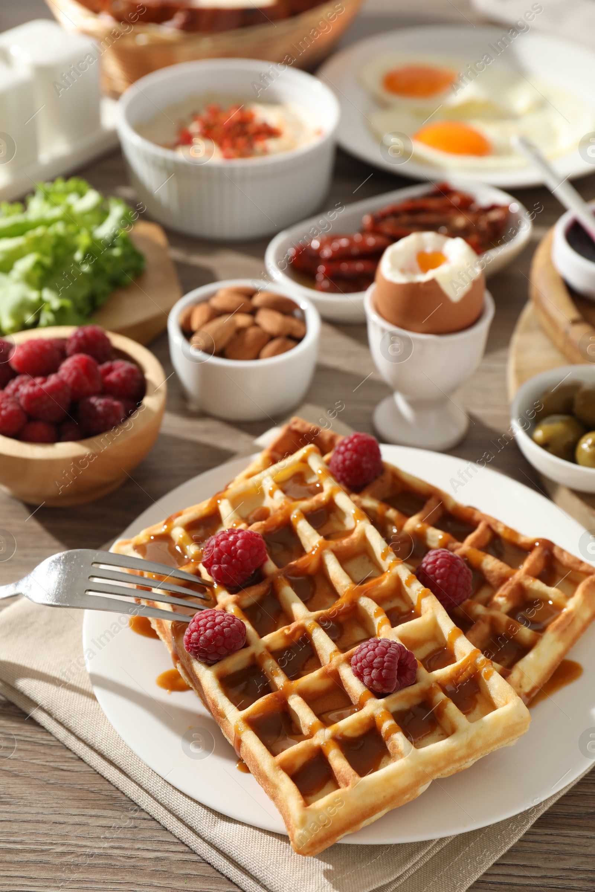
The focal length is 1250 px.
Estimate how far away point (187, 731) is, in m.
0.440
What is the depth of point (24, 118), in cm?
67.8
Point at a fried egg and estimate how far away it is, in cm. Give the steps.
Location: (447, 85)
Edge pixels: (359, 74), (540, 97)
Apparent size = √((540 - 359)² + (97 - 74)²) = 182 px
Physical size ≈ 11.4 cm
Depth = focal length · physical size / apparent size = 1250 · 11.4 / 182 = 78.3 cm
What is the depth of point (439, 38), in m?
0.832
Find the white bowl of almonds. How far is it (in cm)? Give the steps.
Location: (243, 349)
Edge pixels: (169, 336), (316, 358)
Apparent size = √((316 - 169)² + (358 - 336)²) = 149 px
Physical size ≈ 6.7 cm
Depth = focal length · physical size / apparent size = 1250 · 6.7 / 149 = 56.2 cm
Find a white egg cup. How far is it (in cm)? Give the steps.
Location: (423, 377)
Edge pixels: (417, 445), (428, 335)
Apparent size = √((428 - 417)² + (445 - 335)²) = 111 px
Physical size ≈ 4.8 cm
Depth = focal length · physical size / apparent size = 1250 · 4.8 / 111 = 54.1 cm
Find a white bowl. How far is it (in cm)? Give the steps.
Location: (352, 225)
Edge pixels: (267, 270), (526, 212)
Apparent size = √((526 - 267)² + (270 - 212)²) = 265 px
Physical size ≈ 13.8 cm
Depth = focal length · physical size / apparent size = 1250 · 13.8 / 265 = 65.1 cm
